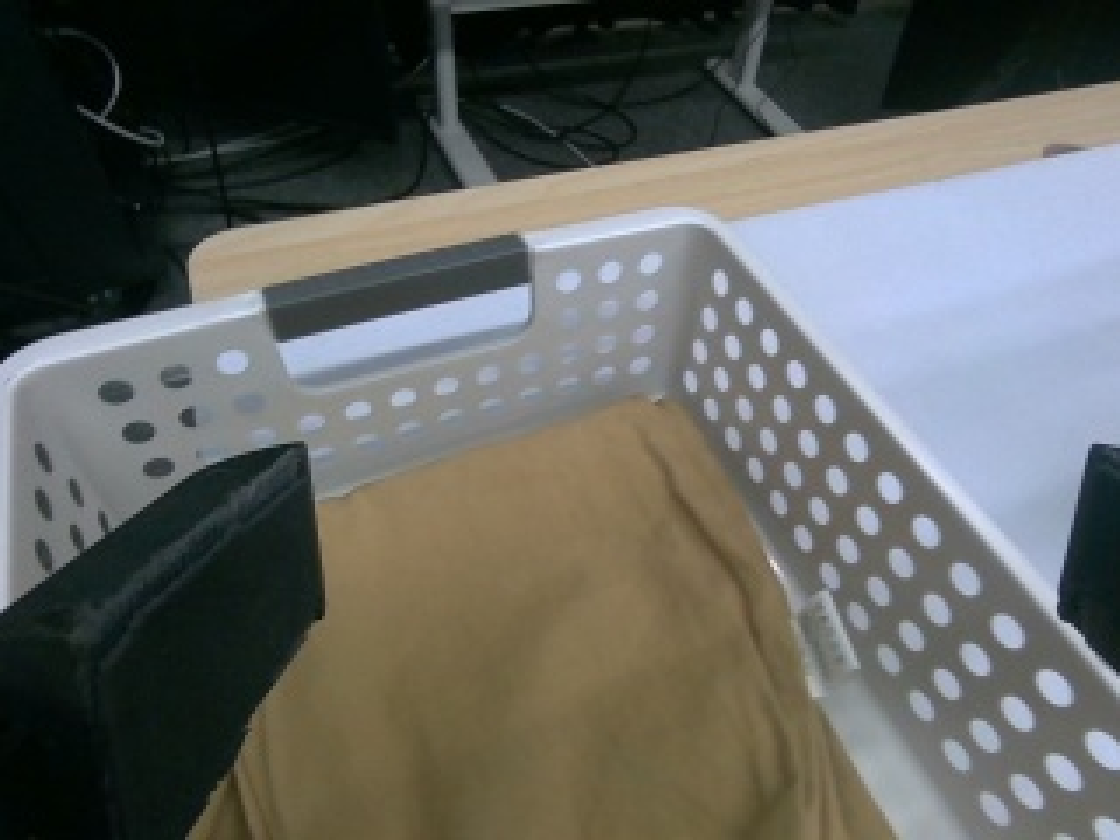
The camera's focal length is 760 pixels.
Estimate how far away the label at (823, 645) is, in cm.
20.8
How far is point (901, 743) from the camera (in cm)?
22.6
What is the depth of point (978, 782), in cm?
20.1
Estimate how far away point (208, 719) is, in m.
0.064
